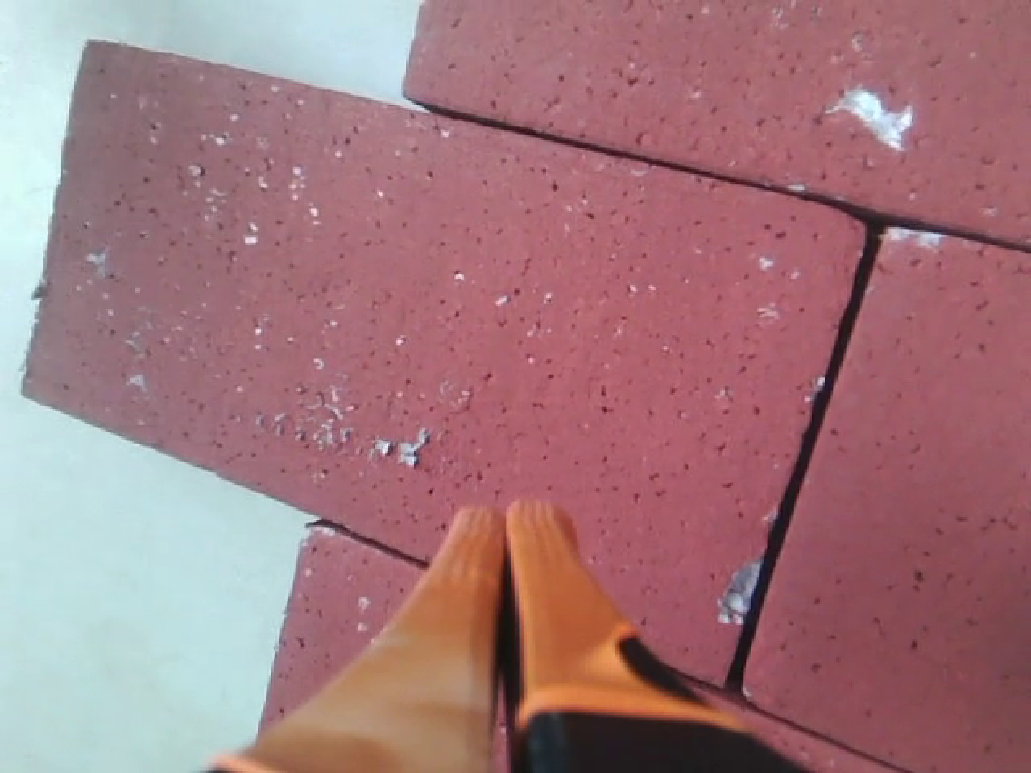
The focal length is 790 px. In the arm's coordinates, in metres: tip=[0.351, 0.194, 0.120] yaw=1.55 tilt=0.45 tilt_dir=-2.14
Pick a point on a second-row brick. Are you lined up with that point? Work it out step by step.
Second-row brick: pixel (467, 306)
Going straight down, the gripper lands at: (635, 441)
Offset right in the image ≈ -0.047 m
Offset up in the image ≈ 0.032 m
Image right, in the arm's axes = (cos(yaw), sin(yaw)) = (cos(1.55), sin(1.55)) = (0.021, 1.000)
Image up, in the arm's axes = (-sin(yaw), cos(yaw)) = (-1.000, 0.021)
Move = offset right × image right + offset up × image up = -0.047 × (0.021, 1.000) + 0.032 × (-1.000, 0.021) = (-0.033, -0.046) m
New position = tip + move = (0.351, 0.194) + (-0.033, -0.046) = (0.318, 0.148) m
Length of the move = √((-0.033)² + (-0.046)²) = 0.057 m
Lined up (within 0.02 m)? 0.057 ≥ 0.02, so no
